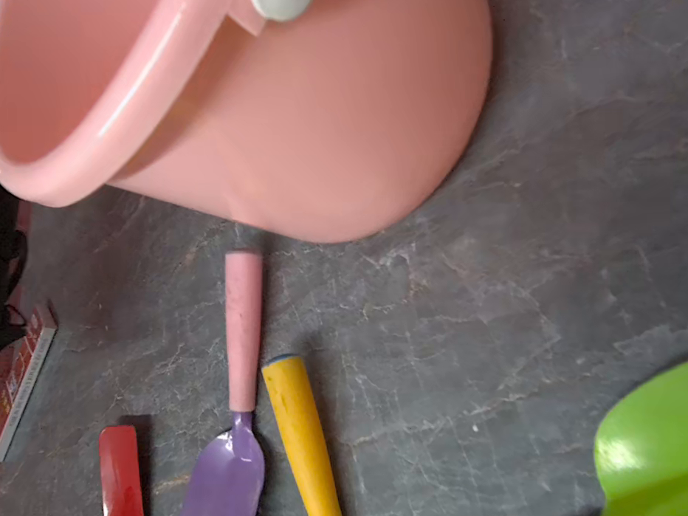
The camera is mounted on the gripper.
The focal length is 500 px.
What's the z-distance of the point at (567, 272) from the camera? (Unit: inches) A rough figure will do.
Looking through the camera, the point at (567, 272) is about 9 inches away.

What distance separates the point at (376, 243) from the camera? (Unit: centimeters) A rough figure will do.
The point at (376, 243) is at a depth of 30 centimeters.

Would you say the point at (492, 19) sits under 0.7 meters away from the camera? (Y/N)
Y

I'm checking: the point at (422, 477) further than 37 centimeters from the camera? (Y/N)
N

